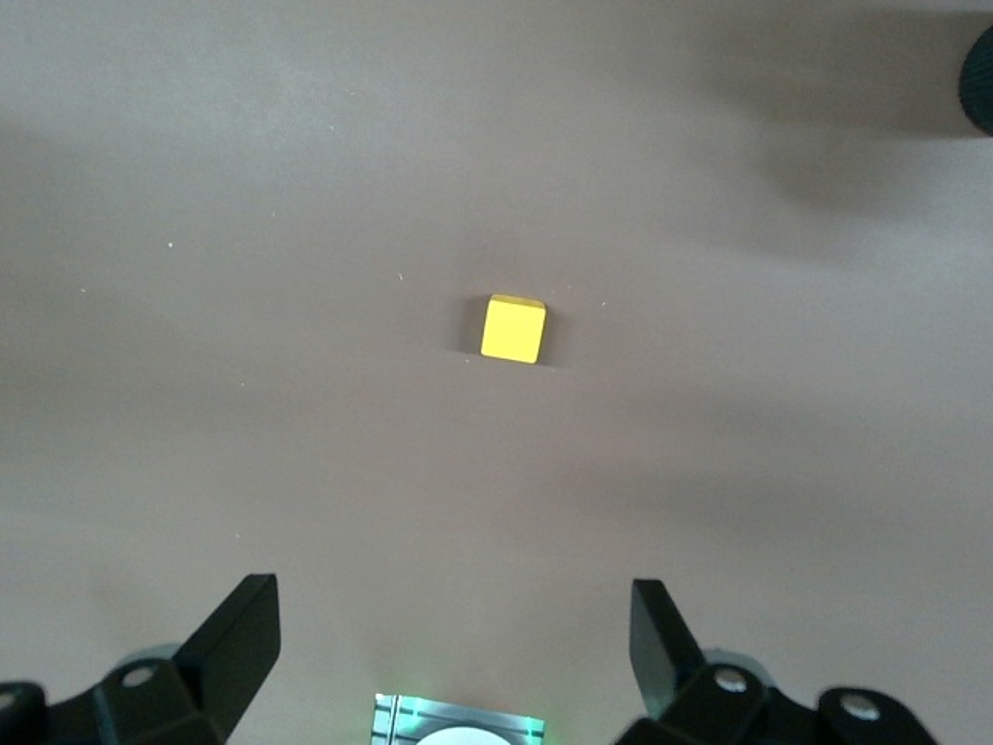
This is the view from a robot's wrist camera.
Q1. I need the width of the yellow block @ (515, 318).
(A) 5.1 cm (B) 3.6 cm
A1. A

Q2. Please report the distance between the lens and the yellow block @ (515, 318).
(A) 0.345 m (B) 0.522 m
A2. B

